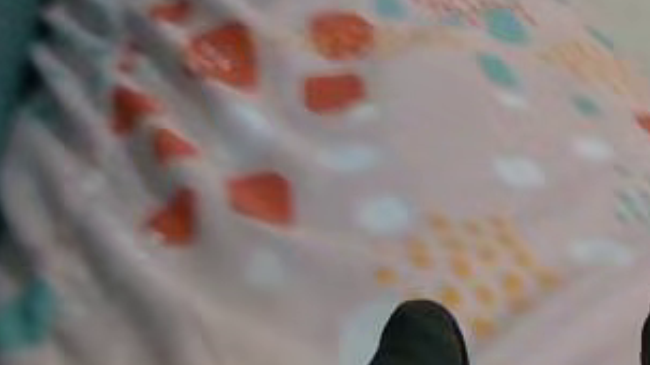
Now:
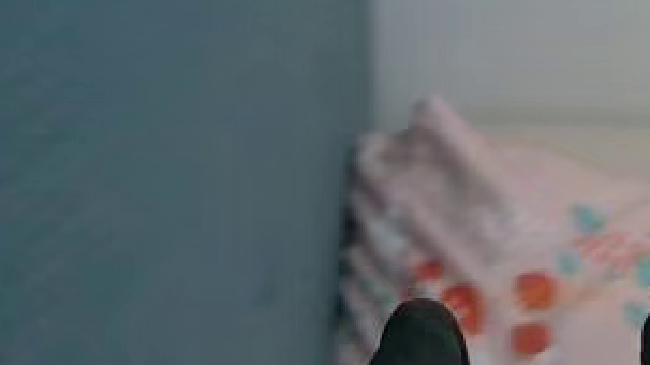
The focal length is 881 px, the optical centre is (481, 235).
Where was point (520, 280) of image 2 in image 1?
[317, 20]
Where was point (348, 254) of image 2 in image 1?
[49, 10]
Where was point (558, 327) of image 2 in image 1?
[380, 77]
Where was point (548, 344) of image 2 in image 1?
[364, 97]
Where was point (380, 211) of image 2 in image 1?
out of view
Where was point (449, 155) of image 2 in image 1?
out of view
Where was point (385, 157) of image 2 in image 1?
out of view
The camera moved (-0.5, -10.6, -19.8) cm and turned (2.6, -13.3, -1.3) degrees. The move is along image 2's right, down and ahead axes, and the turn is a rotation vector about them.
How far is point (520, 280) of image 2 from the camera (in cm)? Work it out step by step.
In image 1: (317, 20)
Lens distortion: small
Corrected for the turn = (317, 20) rotated by (-2.6, 13.3, 1.3) degrees = (528, 64)
Parallax in y = 64 - 280 = -216 px
Pixels from centre = 64 - 235 = -171 px
Depth = (focal length × move down - pixels from centre × move ahead) / parallax = (881 × (-10.6) - (-171) × (-19.8)) / (-216) = (-9338.6 - 3385.8) / (-216) = -12724.4 / (-216) = 58.9 cm
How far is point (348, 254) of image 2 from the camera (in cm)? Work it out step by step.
In image 1: (49, 10)
Lens distortion: small
Corrected for the turn = (49, 10) rotated by (-2.6, 13.3, 1.3) degrees = (288, 61)
Parallax in y = 61 - 254 = -193 px
Pixels from centre = 61 - 235 = -174 px
Depth = (focal length × move down - pixels from centre × move ahead) / parallax = (881 × (-10.6) - (-174) × (-19.8)) / (-193) = (-9338.6 - 3445.2) / (-193) = -12783.8 / (-193) = 66.2 cm
